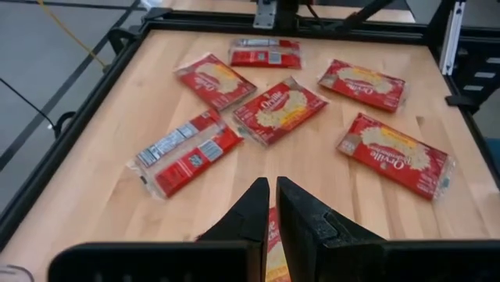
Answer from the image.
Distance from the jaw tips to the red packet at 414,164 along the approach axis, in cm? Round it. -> Approx. 28cm.
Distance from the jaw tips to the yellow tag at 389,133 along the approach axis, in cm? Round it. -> Approx. 33cm.
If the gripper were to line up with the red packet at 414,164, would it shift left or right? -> My answer: right.
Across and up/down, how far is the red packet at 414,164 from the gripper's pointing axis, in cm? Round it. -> The gripper should go 25cm right and 12cm down.
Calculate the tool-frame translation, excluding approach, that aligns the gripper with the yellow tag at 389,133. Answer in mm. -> Move the gripper 232mm right and 80mm down.
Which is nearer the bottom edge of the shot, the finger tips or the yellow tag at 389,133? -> The finger tips are nearer the bottom of the shot than the yellow tag at 389,133.
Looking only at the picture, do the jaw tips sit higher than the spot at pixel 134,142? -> No.
